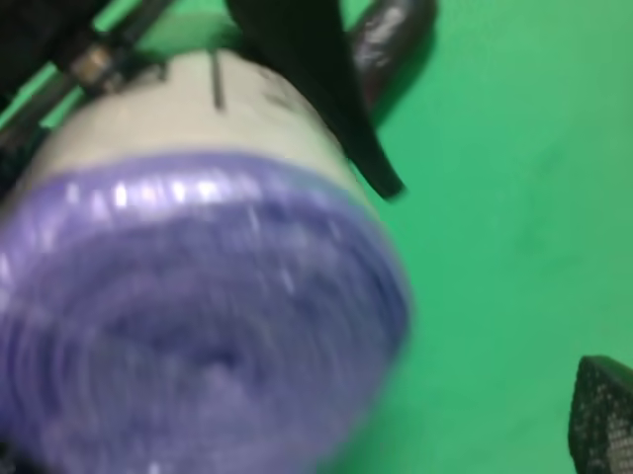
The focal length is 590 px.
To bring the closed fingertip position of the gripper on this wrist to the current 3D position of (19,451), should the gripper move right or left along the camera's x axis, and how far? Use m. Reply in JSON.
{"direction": "left", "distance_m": 0.049}

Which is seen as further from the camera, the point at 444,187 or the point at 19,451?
the point at 444,187

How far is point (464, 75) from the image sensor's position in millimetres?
403

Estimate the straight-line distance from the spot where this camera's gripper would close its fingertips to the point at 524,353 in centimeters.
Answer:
29.7

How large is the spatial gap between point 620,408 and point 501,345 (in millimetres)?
285

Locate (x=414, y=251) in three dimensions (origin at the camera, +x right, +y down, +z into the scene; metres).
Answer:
(0.067, 0.007, 0.394)

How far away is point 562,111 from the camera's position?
39.8 cm

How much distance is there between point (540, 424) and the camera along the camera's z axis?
37.9cm

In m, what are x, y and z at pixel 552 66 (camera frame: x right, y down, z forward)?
(0.158, -0.116, 0.401)

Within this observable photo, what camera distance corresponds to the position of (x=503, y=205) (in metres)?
0.394

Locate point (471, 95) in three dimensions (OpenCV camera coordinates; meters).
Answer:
(0.105, -0.098, 0.402)

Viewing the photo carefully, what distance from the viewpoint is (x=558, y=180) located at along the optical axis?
394mm

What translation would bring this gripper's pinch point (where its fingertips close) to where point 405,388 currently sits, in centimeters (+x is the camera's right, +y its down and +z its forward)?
(5.4, 6.5, 26.6)

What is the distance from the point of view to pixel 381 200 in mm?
399

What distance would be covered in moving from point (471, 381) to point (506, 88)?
195 millimetres

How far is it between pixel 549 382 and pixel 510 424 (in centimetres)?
3.6

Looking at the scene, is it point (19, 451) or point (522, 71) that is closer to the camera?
point (19, 451)

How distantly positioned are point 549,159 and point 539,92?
0.046 metres

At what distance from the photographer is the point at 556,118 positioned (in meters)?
0.398

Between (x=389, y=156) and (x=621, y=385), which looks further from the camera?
(x=389, y=156)

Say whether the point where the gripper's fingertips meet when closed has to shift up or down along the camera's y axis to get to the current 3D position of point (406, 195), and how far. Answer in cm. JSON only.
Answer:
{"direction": "up", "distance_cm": 6.1}

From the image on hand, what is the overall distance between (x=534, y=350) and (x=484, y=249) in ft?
0.233

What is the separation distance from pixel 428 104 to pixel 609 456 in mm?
318

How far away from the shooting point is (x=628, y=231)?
0.388 m

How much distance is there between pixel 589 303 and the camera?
15.16 inches
